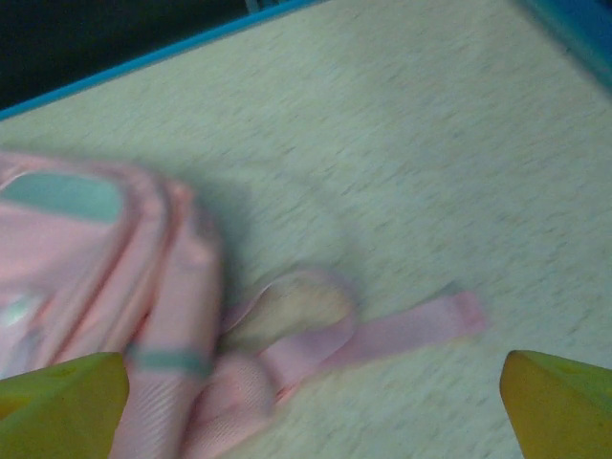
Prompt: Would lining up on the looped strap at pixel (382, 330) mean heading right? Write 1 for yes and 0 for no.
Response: 1

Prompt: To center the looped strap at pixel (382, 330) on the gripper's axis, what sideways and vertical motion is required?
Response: right: 0.045 m and down: 0.086 m

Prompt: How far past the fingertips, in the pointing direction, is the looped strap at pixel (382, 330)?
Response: 0.115 m

